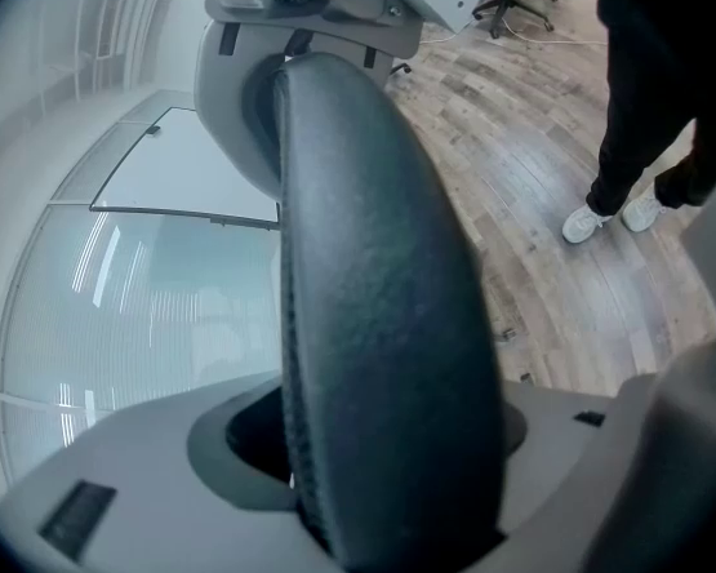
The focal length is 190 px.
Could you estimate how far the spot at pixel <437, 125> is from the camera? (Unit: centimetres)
100 centimeters
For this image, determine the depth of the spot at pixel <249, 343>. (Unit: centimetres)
82 centimeters
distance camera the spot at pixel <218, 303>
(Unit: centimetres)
80 centimeters
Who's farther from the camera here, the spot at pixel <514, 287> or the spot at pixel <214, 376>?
the spot at pixel <514, 287>
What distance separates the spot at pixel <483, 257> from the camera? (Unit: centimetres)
89 centimeters
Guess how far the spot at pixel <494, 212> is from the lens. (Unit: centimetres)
83 centimeters
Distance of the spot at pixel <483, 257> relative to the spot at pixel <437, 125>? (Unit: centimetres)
93 centimeters
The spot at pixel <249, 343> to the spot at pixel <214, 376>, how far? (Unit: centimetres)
21 centimeters
